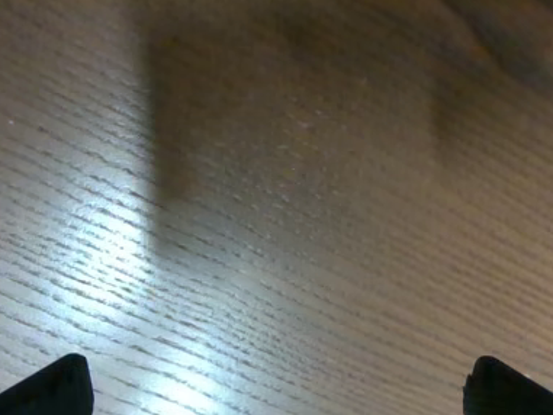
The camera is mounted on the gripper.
> Judge whether point (x=166, y=229) lies more than 29 cm away from the camera. Write 1 for yes and 0 for no.
0
> Point (x=219, y=312) is how far from the camera? I need it in centimeters.
Looks like 15.1 cm.
> Report the point-to-point distance between point (x=90, y=247) and point (x=494, y=224). I need it in centimeters.
That's roughly 12.6 cm.
> How far does the camera sit from point (x=80, y=186)? I need it in centimeters.
13.7 cm.
> What's the depth to point (x=176, y=396)? I need it in centimeters.
15.8 cm.
> What distance is point (x=440, y=211) from the camera at? I need it in centimeters.
14.8 cm, roughly.
> So how far is point (x=440, y=211) from point (x=166, y=229)? I need it in centimeters.
The distance is about 8.5 cm.
